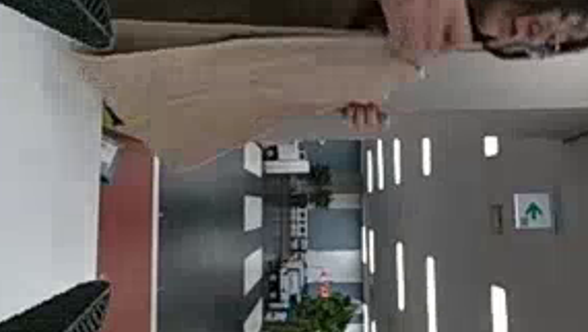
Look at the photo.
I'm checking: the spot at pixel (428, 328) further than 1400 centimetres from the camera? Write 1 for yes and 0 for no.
0

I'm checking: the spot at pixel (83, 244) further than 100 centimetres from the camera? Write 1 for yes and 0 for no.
0

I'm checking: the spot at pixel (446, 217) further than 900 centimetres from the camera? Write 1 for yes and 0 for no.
0

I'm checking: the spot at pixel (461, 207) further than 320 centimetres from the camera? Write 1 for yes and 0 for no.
1

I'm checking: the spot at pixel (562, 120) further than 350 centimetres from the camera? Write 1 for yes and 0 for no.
0

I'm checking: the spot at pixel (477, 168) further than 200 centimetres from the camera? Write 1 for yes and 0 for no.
1

